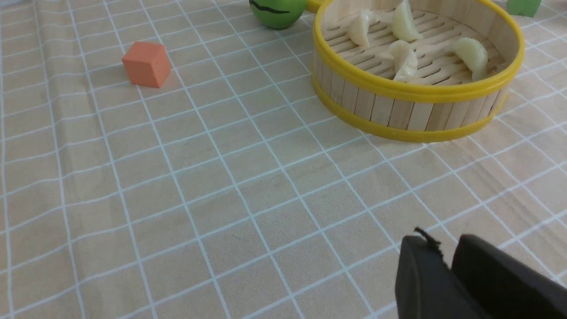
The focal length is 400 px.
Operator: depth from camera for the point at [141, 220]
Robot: 13.6 inches.
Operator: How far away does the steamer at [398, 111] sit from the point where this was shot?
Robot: 15.0 inches.
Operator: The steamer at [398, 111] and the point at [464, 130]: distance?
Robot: 3.0 inches.
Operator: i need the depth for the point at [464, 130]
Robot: 15.8 inches.
